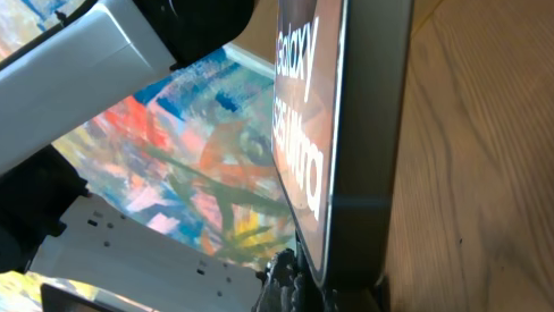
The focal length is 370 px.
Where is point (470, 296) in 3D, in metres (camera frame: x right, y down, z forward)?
(0.182, 0.132, 0.337)

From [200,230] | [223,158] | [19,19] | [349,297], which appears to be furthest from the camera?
[200,230]

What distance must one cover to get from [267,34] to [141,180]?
698 millimetres

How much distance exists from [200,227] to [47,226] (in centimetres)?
106.3

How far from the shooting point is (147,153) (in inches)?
44.55

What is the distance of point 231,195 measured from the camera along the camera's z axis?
1204 mm

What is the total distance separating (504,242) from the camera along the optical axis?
325mm

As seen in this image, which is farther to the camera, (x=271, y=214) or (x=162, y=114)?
(x=271, y=214)

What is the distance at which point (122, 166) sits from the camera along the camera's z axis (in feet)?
3.907

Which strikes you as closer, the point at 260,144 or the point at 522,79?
the point at 522,79

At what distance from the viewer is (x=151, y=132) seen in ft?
3.510

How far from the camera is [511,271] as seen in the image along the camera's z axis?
306 millimetres

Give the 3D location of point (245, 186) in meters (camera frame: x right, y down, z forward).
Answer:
(-0.095, 0.094, 1.163)

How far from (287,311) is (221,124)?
3.133 feet

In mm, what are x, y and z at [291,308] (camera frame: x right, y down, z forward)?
(3, 30, 73)

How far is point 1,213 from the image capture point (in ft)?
0.932

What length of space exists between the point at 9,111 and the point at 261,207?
0.996m

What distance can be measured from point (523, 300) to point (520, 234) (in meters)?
0.056

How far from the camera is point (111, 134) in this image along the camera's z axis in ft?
3.607

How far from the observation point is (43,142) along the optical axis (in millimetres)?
266

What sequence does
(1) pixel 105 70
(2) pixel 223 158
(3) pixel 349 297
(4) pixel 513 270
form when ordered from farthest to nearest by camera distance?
(2) pixel 223 158, (4) pixel 513 270, (1) pixel 105 70, (3) pixel 349 297

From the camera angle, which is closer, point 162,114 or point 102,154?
point 162,114

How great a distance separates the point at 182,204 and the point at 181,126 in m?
0.348
